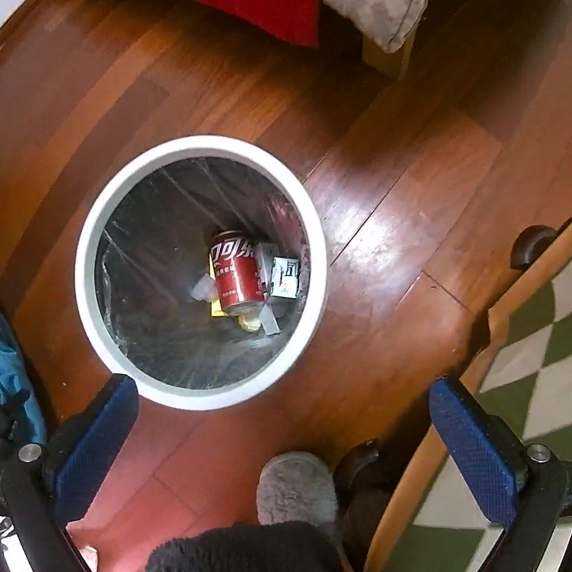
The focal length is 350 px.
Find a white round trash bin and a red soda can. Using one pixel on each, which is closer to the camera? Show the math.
White round trash bin: pixel (201, 406), depth: about 27.0 cm
Red soda can: pixel (236, 274), depth: about 45.9 cm
Compare the depths: 27.0 < 45.9
Closer: white round trash bin
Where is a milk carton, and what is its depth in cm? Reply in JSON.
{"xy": [283, 278], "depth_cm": 40.4}
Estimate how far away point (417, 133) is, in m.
0.526
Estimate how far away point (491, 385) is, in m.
0.281
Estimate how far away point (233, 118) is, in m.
0.580
